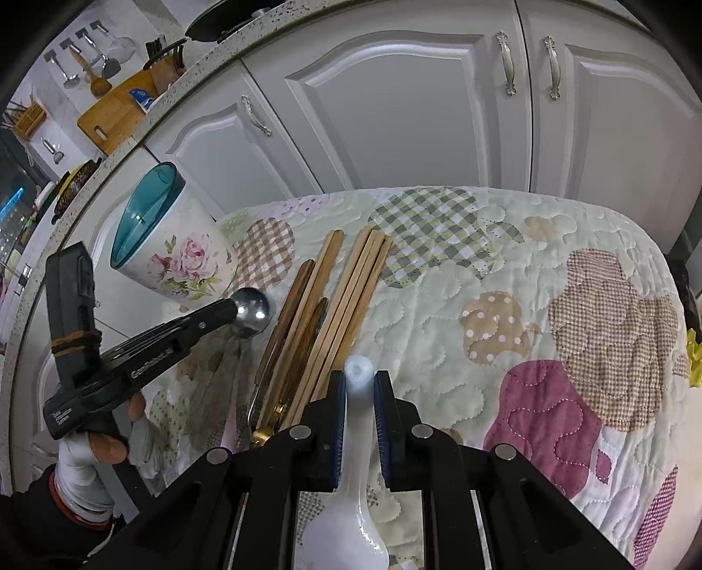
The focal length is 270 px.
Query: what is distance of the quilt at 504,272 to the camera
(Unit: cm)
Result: 16.7 centimeters
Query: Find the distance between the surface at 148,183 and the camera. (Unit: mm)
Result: 224 millimeters
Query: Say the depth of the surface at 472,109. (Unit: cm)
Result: 30.6 centimeters
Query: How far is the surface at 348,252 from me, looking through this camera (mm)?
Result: 228 millimeters
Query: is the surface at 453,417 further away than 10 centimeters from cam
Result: yes
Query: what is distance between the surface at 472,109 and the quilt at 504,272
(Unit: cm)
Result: 33.1 centimeters
